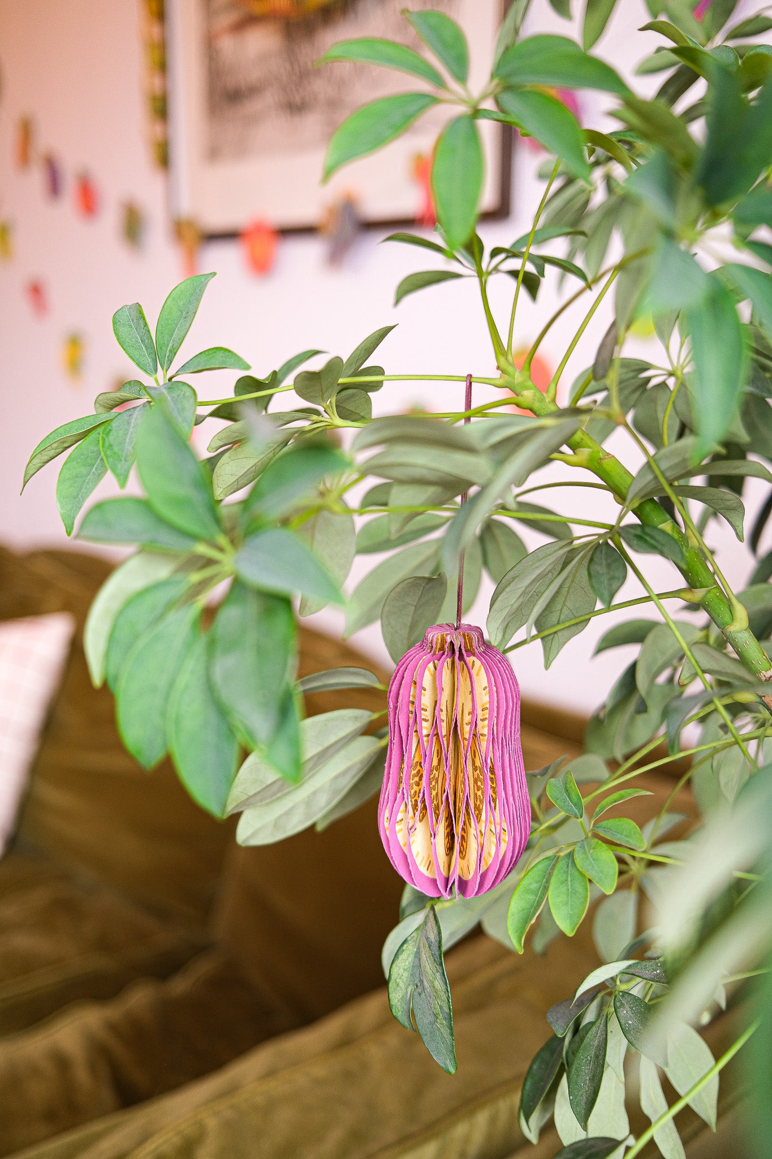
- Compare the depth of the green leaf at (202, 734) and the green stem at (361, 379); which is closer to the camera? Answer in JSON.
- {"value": "green leaf"}
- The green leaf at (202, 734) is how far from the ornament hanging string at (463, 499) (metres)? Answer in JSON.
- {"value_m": 0.147}
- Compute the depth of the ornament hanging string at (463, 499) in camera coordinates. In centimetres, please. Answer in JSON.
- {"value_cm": 46.9}
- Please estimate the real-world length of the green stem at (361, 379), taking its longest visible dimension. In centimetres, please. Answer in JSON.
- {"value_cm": 11.4}
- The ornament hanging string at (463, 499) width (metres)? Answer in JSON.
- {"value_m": 0.001}
